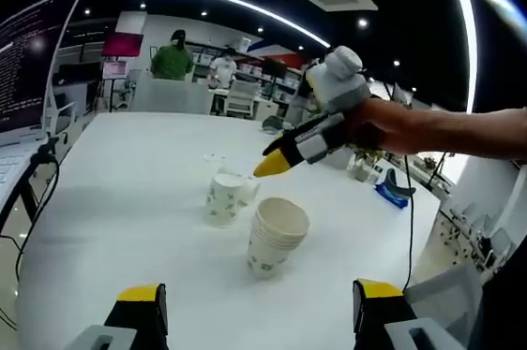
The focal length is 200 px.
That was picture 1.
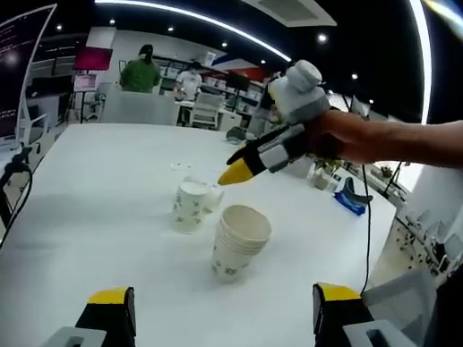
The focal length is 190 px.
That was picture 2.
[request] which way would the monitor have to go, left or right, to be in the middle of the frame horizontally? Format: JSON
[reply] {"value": "right"}
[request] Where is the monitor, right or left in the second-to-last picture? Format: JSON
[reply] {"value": "left"}
